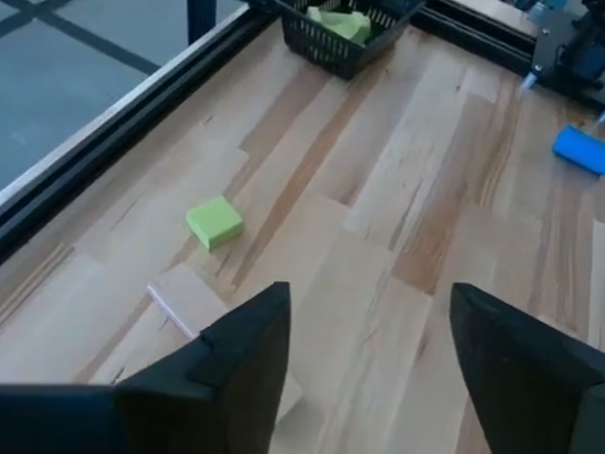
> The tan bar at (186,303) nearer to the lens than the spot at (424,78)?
Yes
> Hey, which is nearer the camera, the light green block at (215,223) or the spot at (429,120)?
The light green block at (215,223)
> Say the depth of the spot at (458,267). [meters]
0.353 m
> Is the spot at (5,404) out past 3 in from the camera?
No
